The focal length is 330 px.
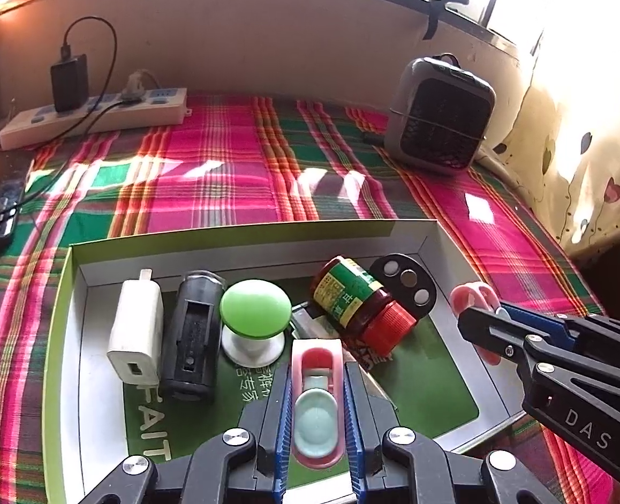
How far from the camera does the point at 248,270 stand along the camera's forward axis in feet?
0.657

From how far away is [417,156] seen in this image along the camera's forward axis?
0.362 metres

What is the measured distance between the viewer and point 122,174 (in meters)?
0.256

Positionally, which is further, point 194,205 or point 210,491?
point 194,205

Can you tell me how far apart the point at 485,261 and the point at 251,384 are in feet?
0.769

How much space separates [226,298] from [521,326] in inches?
5.54

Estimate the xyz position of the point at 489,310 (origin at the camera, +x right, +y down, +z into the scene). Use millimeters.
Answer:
(96, 29, 156)

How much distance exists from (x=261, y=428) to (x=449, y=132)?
0.367 metres

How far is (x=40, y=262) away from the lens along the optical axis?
17.1cm

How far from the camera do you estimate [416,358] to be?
183 mm

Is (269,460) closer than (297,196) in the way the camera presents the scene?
Yes

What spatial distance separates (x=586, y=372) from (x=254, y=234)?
178 mm

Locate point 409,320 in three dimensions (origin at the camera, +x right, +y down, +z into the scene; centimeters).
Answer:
(5.2, 3.5, 16.6)

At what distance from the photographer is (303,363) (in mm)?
115

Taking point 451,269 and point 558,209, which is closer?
point 451,269

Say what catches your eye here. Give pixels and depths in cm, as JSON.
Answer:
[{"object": "white plug adapter", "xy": [135, 331], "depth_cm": 12.3}, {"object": "black cylindrical holder", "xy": [194, 336], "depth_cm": 14.2}, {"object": "green-capped white knob", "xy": [254, 320], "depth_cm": 14.4}, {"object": "desk", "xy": [218, 181], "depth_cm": 26.4}]

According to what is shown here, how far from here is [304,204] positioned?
0.893 feet

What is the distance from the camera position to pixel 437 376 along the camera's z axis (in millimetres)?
176
